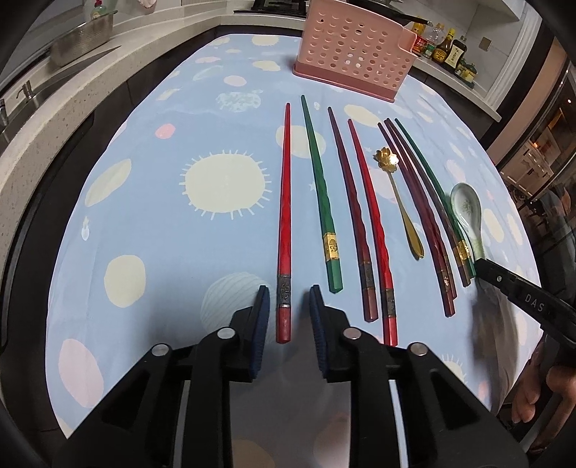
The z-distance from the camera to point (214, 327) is 0.11 m.
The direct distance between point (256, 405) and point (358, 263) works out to 0.11 m.
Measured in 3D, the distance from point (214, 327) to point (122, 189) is 0.13 m.
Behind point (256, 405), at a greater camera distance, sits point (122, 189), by 0.04 m.
